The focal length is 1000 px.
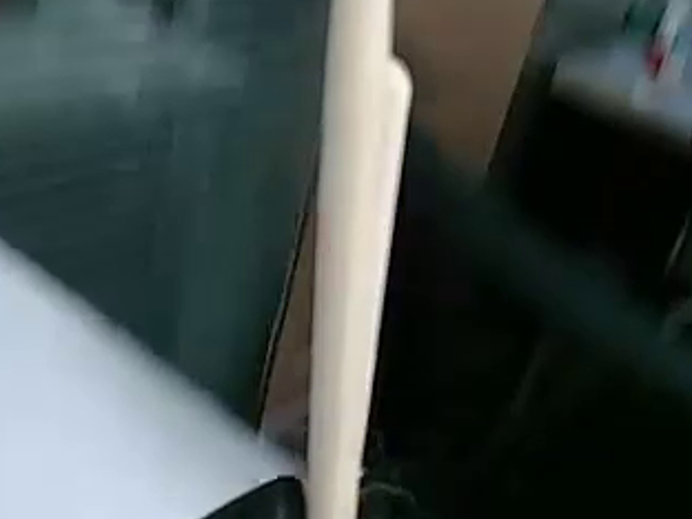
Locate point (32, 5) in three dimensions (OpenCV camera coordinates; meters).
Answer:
(-0.233, -0.187, 0.770)

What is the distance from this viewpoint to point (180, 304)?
100.7 centimetres

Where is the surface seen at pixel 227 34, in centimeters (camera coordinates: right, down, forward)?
(-10.6, -20.0, 92.2)

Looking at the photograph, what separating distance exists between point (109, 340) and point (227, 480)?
0.466 feet

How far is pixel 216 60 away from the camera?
925mm

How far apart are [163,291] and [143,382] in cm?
35.9

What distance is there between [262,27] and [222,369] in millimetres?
361

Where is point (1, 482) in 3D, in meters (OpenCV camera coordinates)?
(-0.185, 0.120, 0.535)

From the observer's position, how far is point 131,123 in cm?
87.8

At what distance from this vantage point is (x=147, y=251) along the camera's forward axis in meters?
0.949

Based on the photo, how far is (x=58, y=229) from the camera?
0.856m

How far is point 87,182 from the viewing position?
0.865 meters

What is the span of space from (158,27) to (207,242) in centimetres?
22.2

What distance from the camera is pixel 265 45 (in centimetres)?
96.3

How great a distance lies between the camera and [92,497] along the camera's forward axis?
543 mm

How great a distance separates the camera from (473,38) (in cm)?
105.0
